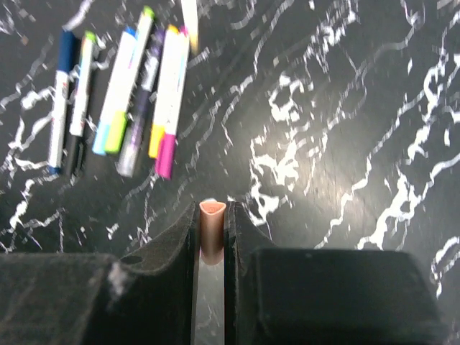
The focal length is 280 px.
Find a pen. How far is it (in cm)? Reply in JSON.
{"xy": [67, 39], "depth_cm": 27.5}
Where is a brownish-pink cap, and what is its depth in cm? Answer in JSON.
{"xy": [211, 210], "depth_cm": 12.9}
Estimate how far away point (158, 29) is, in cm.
27.3
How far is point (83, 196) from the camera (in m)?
0.277
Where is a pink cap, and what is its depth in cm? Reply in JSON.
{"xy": [165, 161], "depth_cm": 25.8}
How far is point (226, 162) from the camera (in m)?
0.261
